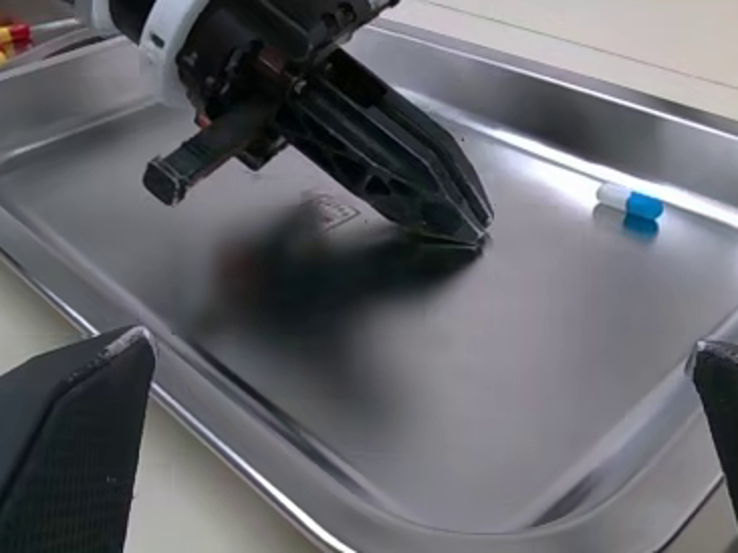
i need the depth for the spot at (345,200)
Tell me briefly.
Approximately 27.6 cm.
Depth reading at the spot at (430,212)? Answer in a sentence.
I'd estimate 24.4 cm.
Checking: how far is the spot at (519,194) from the spot at (430,212)? Answer in a sentence.
It's about 4.8 cm.
